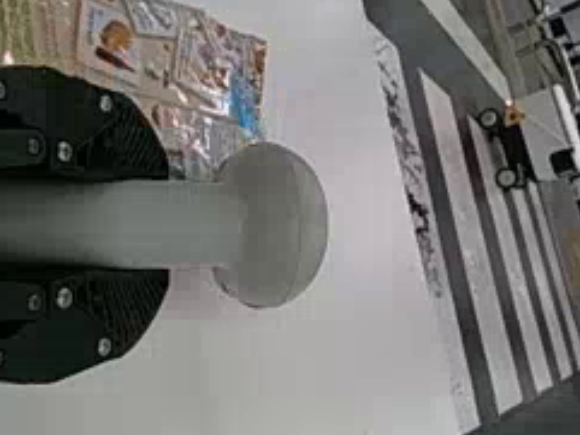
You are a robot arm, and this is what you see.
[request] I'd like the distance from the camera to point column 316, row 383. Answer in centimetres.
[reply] That's 40.8 centimetres.
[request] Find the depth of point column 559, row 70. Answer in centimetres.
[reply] 861.5 centimetres, roughly.
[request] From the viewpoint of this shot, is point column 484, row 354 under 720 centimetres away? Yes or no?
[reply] yes
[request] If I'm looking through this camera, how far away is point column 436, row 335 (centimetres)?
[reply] Roughly 60.7 centimetres from the viewpoint.
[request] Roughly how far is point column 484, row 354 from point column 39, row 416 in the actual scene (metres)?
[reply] It comes to 3.046 metres.
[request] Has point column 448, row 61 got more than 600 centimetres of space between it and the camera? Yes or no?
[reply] no
